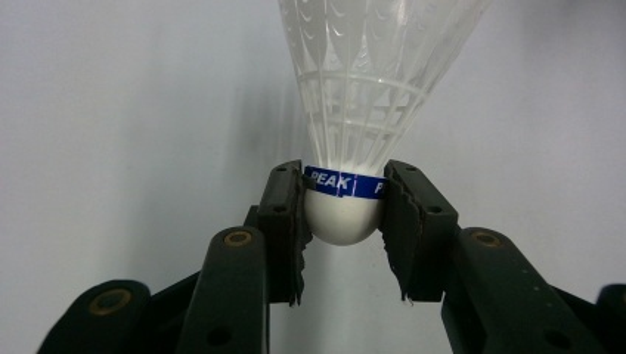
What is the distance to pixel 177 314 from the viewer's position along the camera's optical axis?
0.211ft

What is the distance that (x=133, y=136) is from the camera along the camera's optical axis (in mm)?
161

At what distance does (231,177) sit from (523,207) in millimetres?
143

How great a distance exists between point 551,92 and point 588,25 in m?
0.05

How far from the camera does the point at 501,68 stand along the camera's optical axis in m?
0.17

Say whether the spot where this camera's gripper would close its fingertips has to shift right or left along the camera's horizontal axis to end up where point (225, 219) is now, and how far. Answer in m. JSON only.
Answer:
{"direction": "left", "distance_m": 0.052}

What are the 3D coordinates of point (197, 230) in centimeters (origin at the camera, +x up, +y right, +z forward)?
(-2.5, -5.5, 15.2)

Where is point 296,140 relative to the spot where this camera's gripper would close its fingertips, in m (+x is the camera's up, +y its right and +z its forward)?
(0.026, -0.018, 0.047)

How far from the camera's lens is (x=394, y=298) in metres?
0.15

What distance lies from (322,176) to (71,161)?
0.480 feet

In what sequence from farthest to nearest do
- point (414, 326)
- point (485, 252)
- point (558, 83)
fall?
point (558, 83)
point (414, 326)
point (485, 252)

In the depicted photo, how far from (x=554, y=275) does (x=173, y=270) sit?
0.584 feet

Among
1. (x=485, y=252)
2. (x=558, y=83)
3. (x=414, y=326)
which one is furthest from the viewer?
(x=558, y=83)

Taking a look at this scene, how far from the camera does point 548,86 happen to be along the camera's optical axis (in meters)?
0.17

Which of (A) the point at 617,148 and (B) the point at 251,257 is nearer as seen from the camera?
(B) the point at 251,257

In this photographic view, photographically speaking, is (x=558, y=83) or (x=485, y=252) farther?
(x=558, y=83)

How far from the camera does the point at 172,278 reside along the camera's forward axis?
148 mm

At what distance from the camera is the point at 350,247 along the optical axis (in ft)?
0.49

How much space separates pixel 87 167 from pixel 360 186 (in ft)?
0.48

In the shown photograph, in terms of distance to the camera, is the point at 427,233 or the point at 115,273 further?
the point at 115,273

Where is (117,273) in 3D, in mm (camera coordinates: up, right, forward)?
(-45, -91, 148)

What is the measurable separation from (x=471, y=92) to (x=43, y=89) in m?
0.22

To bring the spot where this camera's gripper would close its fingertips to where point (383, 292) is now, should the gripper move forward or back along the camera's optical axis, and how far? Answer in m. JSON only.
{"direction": "forward", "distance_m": 0.033}

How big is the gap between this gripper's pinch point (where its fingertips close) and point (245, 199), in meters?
0.06

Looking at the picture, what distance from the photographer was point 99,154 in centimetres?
16.0

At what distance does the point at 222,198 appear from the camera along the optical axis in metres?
0.15

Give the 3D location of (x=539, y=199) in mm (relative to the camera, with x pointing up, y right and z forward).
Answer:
(-11, 111, 155)
